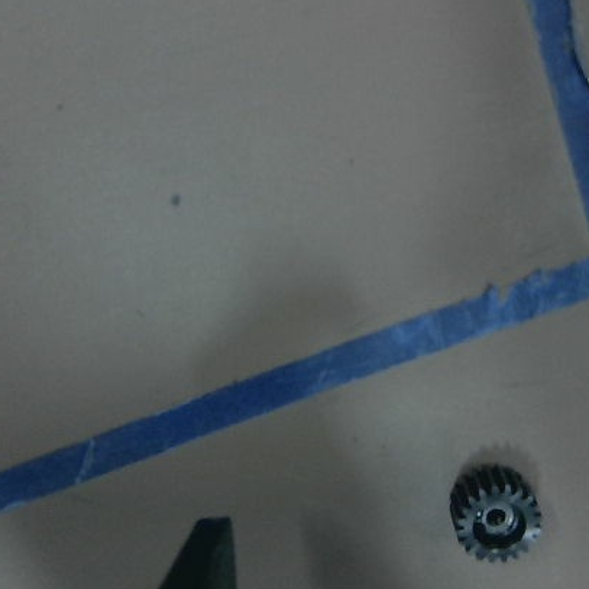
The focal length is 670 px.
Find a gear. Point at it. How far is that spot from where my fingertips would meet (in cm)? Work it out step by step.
Where the fingertips would meet: pixel (433, 529), depth ≈ 16.0 cm
Gear: pixel (491, 504), depth ≈ 17.1 cm
Forward = object depth − fingertip depth = 17.1 − 16.0 = 1.1 cm
Right of the fingertips ≈ 1.6 cm
Down from the fingertips ≈ -0.3 cm
Straight-line distance = √(forward² + right² + down²) = √(1.1² + 1.6² + (-0.3)²) = 2.0 cm
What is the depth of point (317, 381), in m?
0.17
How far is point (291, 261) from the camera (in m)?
0.16
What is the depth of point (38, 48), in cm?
14.4
